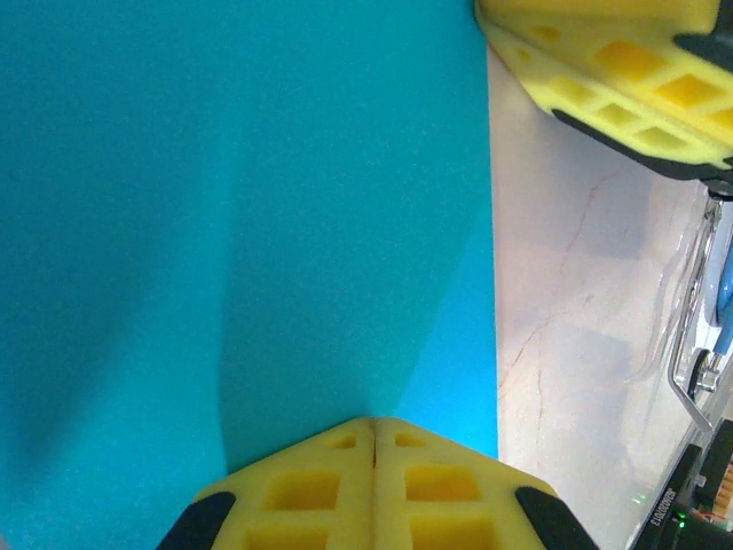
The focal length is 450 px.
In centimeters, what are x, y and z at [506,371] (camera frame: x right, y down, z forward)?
(4.1, 2.9, 13.2)

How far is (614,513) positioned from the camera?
26.4 cm

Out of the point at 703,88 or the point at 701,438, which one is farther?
the point at 701,438

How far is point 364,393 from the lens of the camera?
91 mm

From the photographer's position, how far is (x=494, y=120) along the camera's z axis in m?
0.103

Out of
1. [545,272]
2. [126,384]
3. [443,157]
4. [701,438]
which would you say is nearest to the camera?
[126,384]

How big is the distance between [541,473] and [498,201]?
0.114m

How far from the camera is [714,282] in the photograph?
1.087ft

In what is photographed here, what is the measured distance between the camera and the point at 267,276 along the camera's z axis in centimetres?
7.1

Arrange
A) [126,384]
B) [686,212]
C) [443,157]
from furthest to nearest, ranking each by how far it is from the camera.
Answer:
[686,212] → [443,157] → [126,384]

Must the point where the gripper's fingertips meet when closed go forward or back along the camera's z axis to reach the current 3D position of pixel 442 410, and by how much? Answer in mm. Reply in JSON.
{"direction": "forward", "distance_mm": 19}

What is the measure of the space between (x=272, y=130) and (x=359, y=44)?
0.86 inches

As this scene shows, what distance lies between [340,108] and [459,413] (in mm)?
83

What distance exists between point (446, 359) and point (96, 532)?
0.246 feet

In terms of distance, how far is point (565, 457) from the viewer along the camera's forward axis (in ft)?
0.600

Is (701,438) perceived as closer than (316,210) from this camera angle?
No

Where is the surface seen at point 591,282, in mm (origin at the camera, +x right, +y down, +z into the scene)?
(82, 3, 164)

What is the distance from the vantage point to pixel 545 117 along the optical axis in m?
0.118

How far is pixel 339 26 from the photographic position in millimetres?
70

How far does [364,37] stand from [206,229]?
0.041 meters

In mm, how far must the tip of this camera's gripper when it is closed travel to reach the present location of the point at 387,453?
20

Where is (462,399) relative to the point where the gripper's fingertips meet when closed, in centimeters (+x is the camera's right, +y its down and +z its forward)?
(2.3, -0.2, 2.4)

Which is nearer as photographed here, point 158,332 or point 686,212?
point 158,332

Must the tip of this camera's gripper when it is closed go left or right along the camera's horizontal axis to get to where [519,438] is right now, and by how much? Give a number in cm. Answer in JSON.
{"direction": "right", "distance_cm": 4.9}

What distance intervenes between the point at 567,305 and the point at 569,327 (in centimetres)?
1.0

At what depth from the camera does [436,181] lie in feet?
0.306

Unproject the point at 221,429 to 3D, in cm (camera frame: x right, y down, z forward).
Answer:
(-2.3, 2.4, 7.1)
